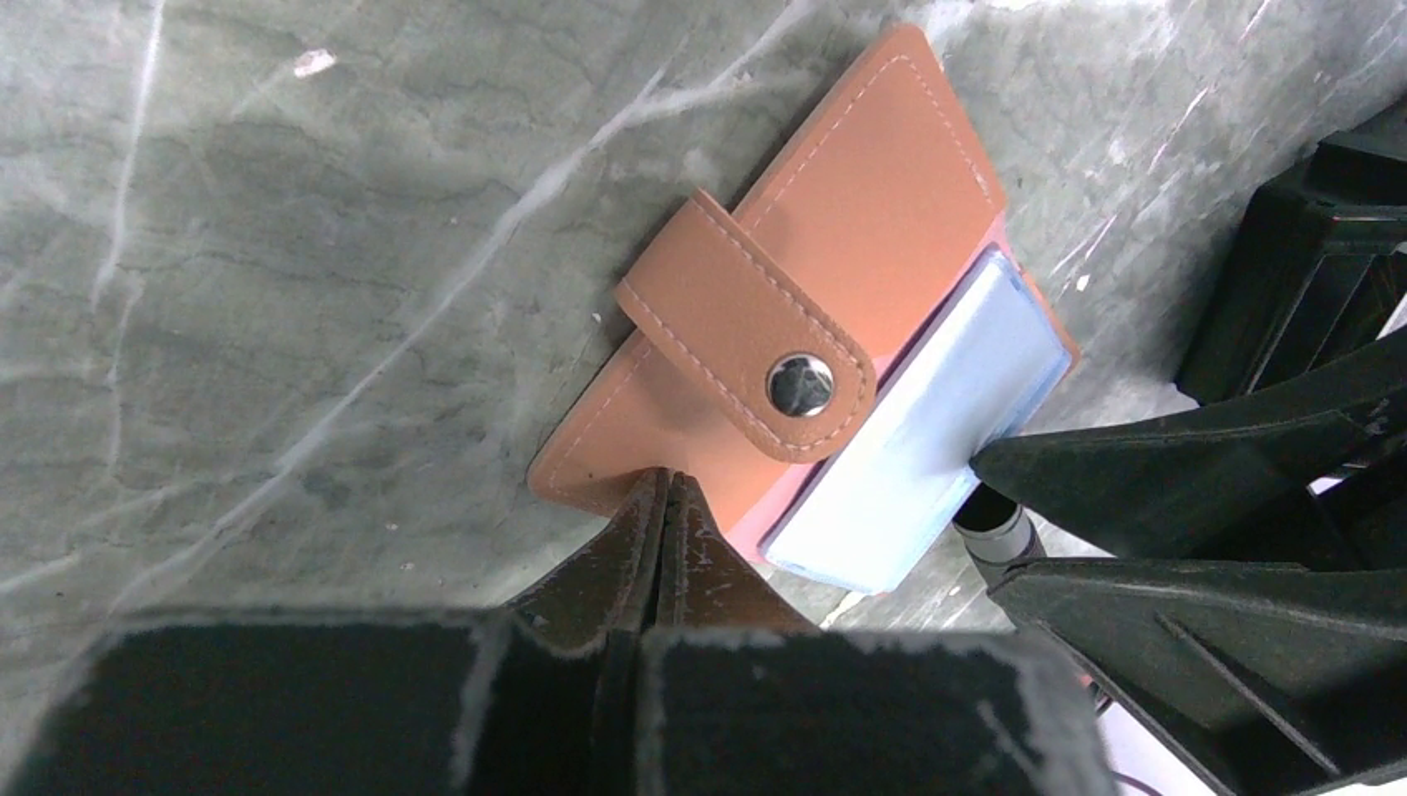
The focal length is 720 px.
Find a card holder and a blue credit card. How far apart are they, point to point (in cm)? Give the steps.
Card holder: pixel (866, 194), depth ≈ 13.5 cm
Blue credit card: pixel (979, 372), depth ≈ 19.1 cm
Gap in the image plane ≈ 5.3 cm
Depth gap = 19.1 − 13.5 = 5.6 cm
Total distance = √(gap in the image plane² + depth gap²) = √(5.3² + 5.6²) = 7.7 cm
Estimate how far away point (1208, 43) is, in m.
0.193
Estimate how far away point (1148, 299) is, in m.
0.262
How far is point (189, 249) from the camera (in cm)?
8.5
